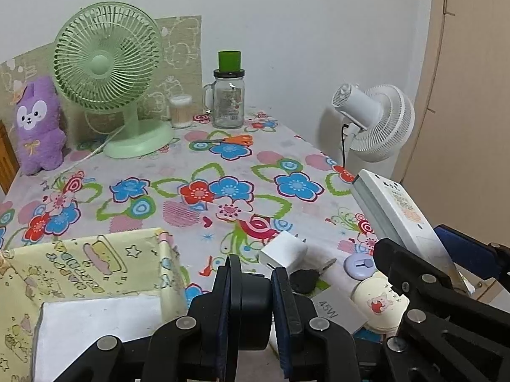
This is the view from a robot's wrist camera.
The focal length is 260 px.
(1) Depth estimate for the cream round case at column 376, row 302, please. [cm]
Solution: 25.2 cm
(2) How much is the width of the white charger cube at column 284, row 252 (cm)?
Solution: 4.5 cm
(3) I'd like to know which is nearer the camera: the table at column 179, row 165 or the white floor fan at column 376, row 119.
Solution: The table
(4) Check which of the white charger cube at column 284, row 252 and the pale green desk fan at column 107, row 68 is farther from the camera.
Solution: The pale green desk fan
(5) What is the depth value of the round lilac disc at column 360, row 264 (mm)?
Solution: 293 mm
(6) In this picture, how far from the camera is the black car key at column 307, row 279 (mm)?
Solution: 284 mm
